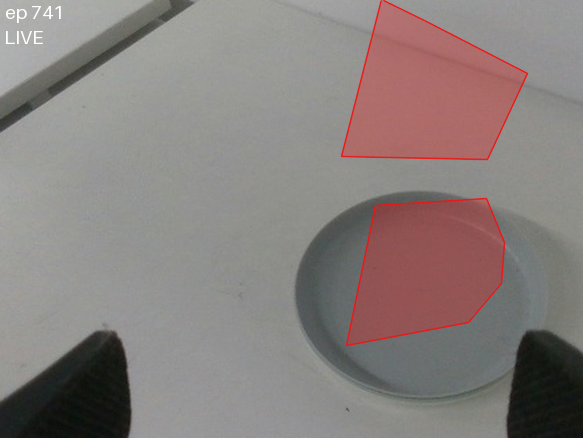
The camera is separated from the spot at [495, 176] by 56.6 centimetres.
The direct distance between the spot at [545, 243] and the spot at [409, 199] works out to 11.3 centimetres.
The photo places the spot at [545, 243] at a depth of 51.1 centimetres.
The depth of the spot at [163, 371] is 47.1 centimetres.
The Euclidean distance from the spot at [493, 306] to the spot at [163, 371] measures 25.2 centimetres.
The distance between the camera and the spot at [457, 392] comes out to 42.1 centimetres.
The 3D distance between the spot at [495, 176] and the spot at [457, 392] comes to 22.2 centimetres.
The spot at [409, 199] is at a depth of 53.9 centimetres.
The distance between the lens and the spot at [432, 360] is 44.9 centimetres.
